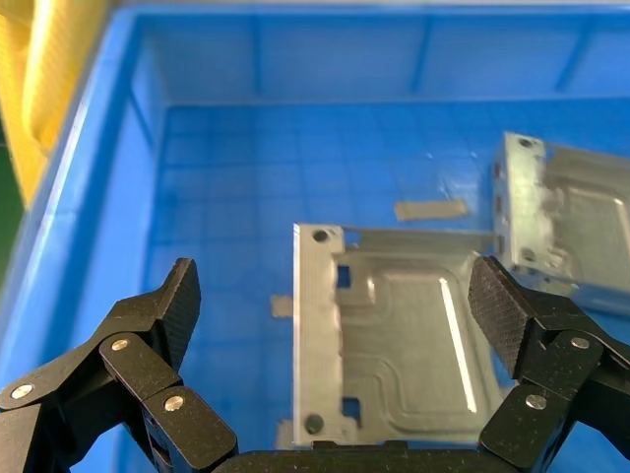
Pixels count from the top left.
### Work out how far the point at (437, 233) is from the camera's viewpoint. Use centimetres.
24.6 centimetres

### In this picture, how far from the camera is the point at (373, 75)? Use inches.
12.9 inches

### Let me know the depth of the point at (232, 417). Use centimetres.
19.7 centimetres

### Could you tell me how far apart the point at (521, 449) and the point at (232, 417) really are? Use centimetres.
15.1 centimetres

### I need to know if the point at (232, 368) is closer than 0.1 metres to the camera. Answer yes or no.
no

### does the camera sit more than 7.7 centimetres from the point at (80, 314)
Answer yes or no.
yes

